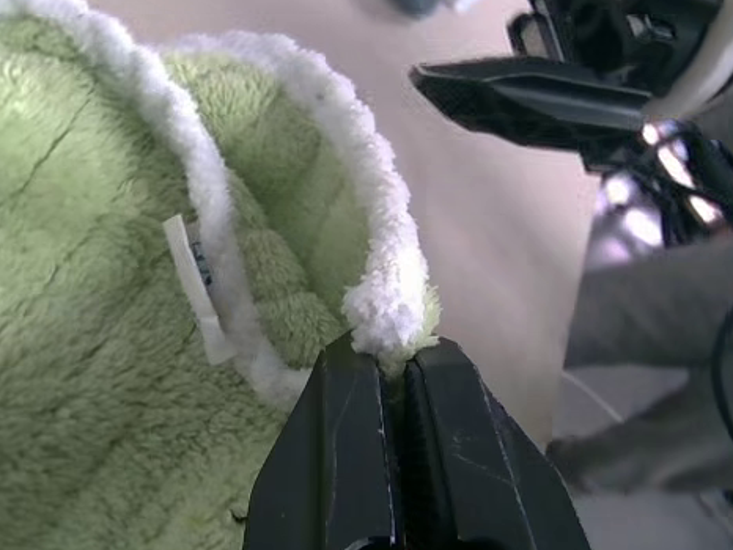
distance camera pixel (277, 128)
11.4 centimeters

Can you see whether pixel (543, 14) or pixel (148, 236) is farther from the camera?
pixel (543, 14)

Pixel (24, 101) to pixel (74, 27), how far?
1.6 centimeters

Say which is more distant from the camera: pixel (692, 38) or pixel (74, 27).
pixel (692, 38)

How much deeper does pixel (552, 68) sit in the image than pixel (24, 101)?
7.9 centimeters

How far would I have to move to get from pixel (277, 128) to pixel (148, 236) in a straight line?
3.1 centimeters

